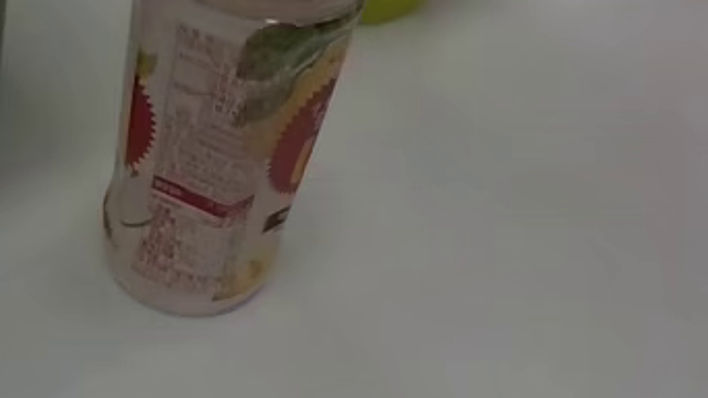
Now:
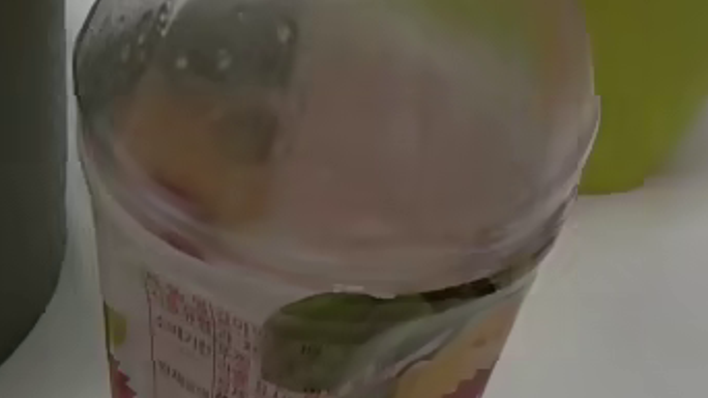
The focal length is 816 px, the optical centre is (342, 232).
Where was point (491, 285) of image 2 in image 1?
[339, 22]
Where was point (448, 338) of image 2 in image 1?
[321, 53]
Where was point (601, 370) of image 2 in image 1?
[386, 138]
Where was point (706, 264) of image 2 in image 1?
[450, 71]
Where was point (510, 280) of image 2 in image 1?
[346, 21]
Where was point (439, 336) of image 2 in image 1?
[318, 51]
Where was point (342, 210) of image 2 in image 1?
out of view
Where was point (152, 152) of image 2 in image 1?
out of view
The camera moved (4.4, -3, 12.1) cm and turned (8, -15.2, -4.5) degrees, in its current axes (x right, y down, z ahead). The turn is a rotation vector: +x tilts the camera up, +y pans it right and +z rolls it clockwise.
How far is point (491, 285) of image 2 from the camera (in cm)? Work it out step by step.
Match in image 1: (339, 22)
Lens distortion: small
Corrected for the turn = (339, 22) rotated by (-8, 15.2, 4.5) degrees = (570, 144)
Parallax in y = 144 - 285 = -141 px
Pixels from centre = 144 - 232 = -88 px
Depth = (focal length * move down - pixels from centre * move ahead) / parallax = (816 * (-3) - (-88) * 12.1) / (-141) = (-2448 - (-1064.8)) / (-141) = -1383.2 / (-141) = 9.8 cm
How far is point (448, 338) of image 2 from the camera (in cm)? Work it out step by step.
Match in image 1: (321, 53)
Lens distortion: small
Corrected for the turn = (321, 53) rotated by (-8, 15.2, 4.5) degrees = (550, 174)
Parallax in y = 174 - 338 = -164 px
Pixels from centre = 174 - 232 = -58 px
Depth = (focal length * move down - pixels from centre * move ahead) / parallax = (816 * (-3) - (-58) * 12.1) / (-164) = (-2448 - (-701.8)) / (-164) = -1746.2 / (-164) = 10.6 cm
